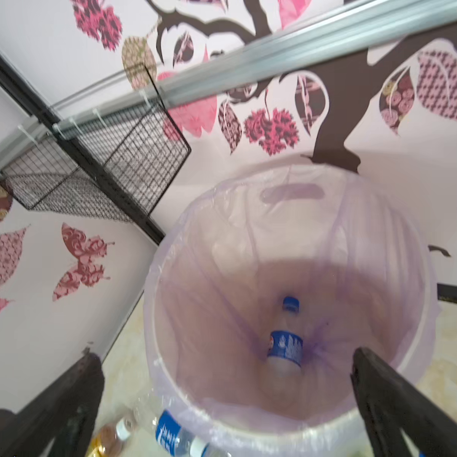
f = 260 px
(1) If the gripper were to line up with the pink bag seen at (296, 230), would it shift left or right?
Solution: right
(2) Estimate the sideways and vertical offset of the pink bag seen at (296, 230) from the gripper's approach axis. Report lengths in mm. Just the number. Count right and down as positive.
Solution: +110, +104
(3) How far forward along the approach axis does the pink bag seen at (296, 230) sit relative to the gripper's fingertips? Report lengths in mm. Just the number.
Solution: 275
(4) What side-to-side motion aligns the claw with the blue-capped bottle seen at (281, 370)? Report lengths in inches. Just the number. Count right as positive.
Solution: +3.6
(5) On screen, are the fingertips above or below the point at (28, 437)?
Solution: above
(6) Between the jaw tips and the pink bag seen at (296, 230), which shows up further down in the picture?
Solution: the jaw tips
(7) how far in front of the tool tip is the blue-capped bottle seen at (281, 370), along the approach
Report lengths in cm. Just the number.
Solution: 20.3
